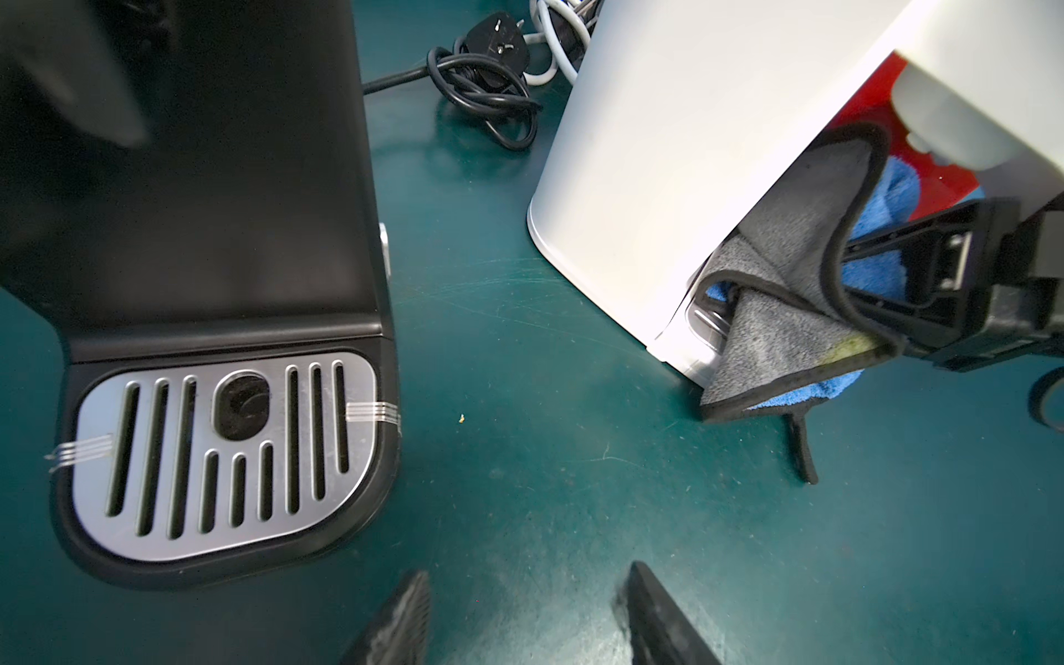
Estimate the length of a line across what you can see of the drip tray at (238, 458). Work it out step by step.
Physical size ≈ 6.7 cm
Edge pixels: (218, 364), (234, 547)
Apparent size = √((234 − 218)² + (547 − 364)²) = 184 px
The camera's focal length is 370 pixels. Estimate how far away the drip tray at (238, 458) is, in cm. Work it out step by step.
Distance from the camera = focal length × physical size ÷ apparent size = 370 × 6.7 ÷ 184 = 13.5 cm
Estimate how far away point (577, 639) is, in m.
0.160
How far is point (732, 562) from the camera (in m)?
0.191
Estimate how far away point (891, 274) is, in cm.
19.8
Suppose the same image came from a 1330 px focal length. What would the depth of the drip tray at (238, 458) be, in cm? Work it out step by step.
Distance from the camera = focal length × physical size ÷ apparent size = 1330 × 6.7 ÷ 184 = 48.4 cm
